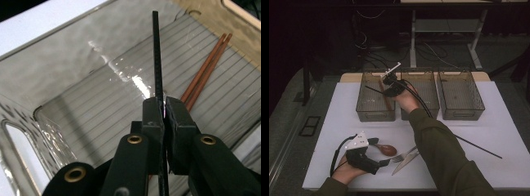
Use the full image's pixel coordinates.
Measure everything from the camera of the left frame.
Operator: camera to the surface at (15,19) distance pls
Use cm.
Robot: 27 cm
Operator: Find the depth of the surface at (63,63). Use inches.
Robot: 7 in
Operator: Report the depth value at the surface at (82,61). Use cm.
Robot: 19 cm
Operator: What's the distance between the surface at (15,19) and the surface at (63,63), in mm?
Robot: 153 mm
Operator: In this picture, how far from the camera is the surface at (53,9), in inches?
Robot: 11 in
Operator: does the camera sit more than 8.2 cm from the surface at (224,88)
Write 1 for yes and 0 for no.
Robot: 1
